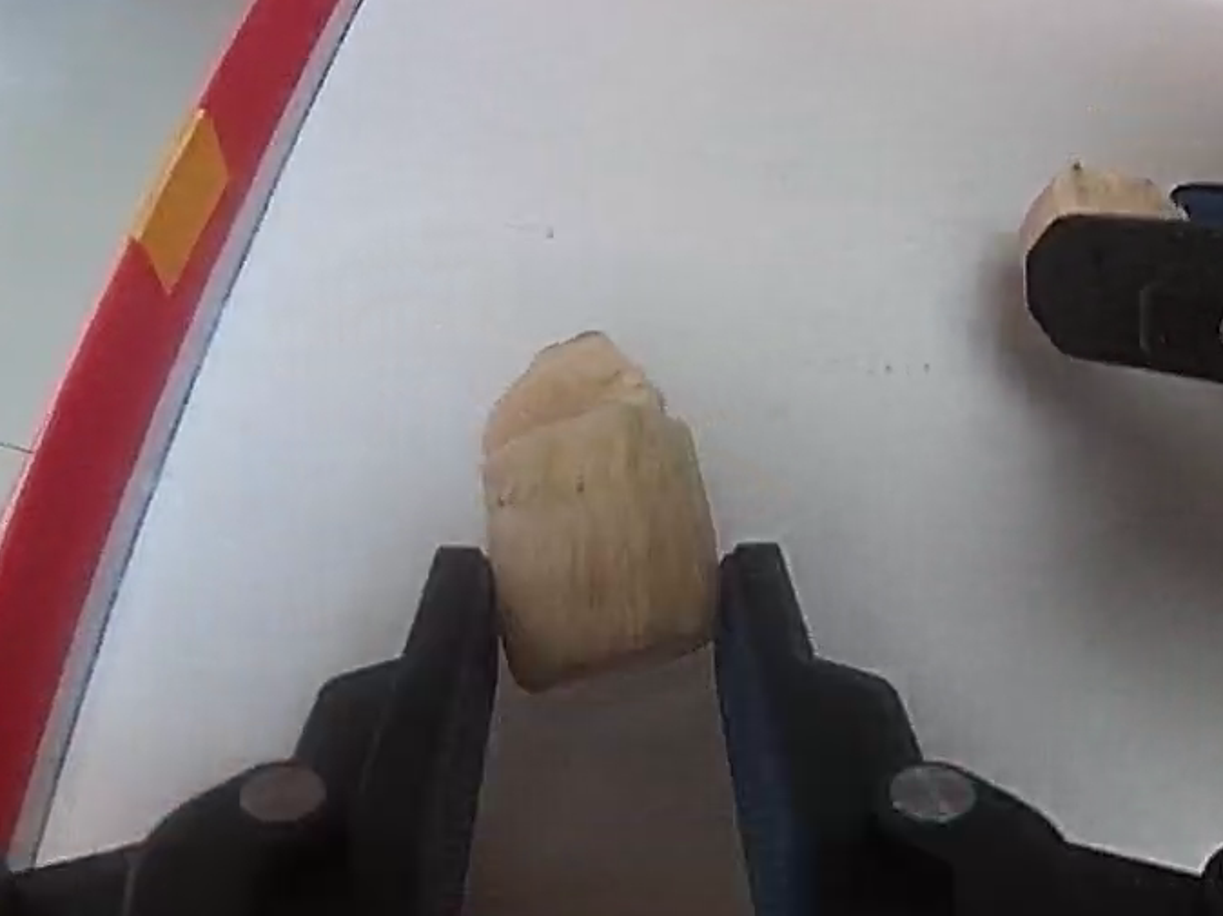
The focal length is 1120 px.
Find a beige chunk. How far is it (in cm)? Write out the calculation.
Pixel: (601, 535)
Edge pixels: (483, 527), (705, 483)
Size in pixels = sqrt((705 - 483)^2 + (527 - 483)^2) = 226 px
Real size ≈ 2.4 cm
Depth = focal length * real size / size in pixels = 1120 * 2.4 / 226 = 11.9 cm
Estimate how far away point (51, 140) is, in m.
1.262
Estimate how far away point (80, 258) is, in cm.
115.6
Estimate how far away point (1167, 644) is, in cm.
14.1
